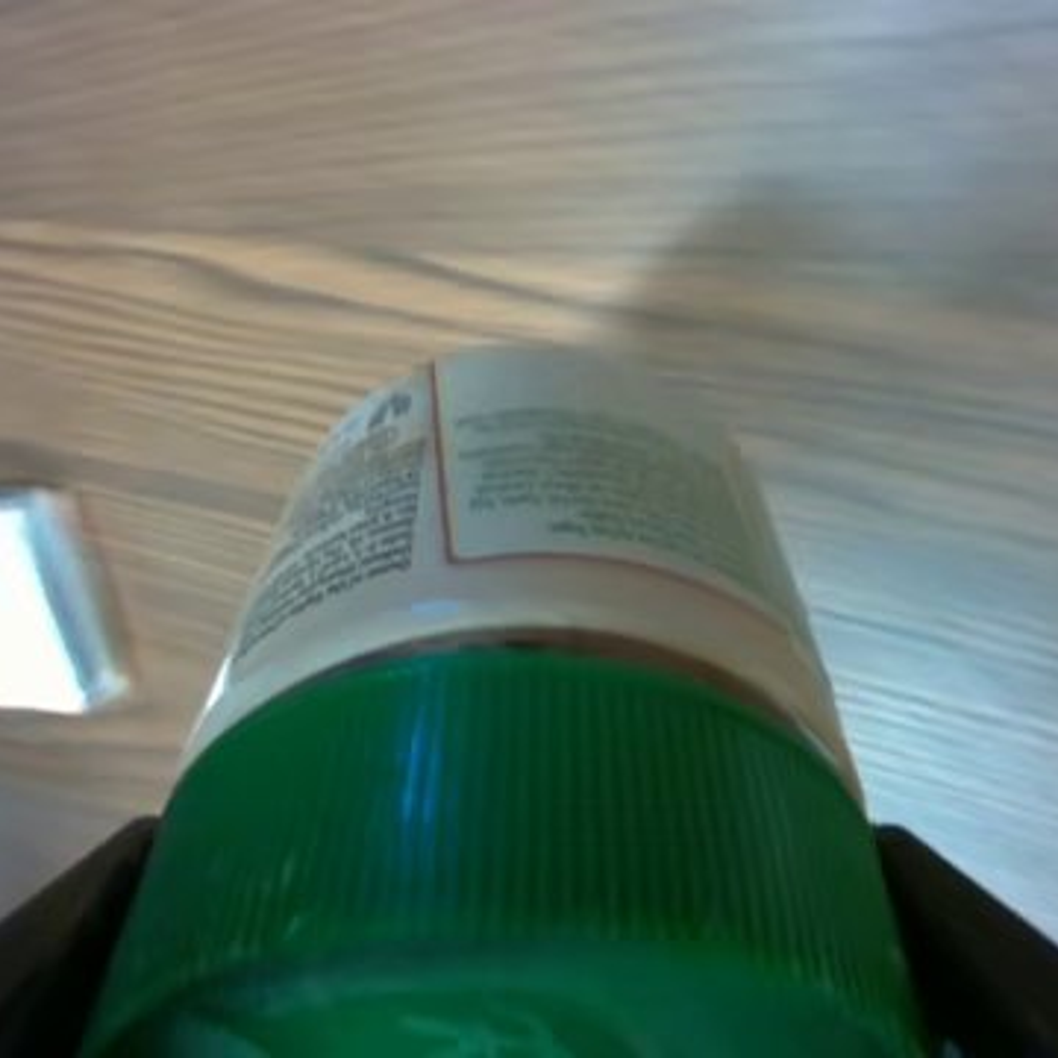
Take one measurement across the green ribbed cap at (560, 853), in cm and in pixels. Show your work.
Actual span ≈ 5.7 cm
Endpoints: (154, 853), (874, 853)
Apparent span = 874 - 154 = 720 px
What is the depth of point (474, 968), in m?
0.059
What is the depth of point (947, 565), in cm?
20.5
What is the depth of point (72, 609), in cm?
32.0
